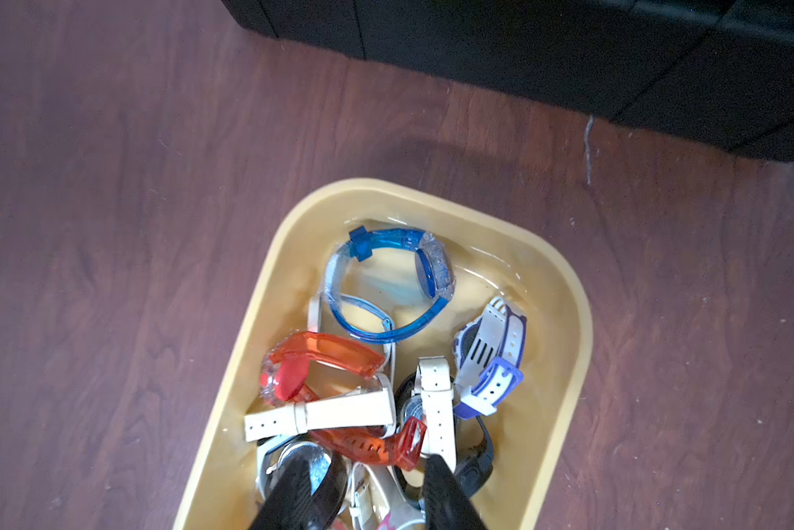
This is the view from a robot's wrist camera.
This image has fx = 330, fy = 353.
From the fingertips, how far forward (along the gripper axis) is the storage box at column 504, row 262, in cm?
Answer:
12 cm
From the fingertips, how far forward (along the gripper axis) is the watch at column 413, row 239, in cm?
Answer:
14 cm
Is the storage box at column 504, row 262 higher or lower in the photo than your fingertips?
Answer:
higher
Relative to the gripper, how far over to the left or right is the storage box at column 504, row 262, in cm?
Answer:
8 cm to the right
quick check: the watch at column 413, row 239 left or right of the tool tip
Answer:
right
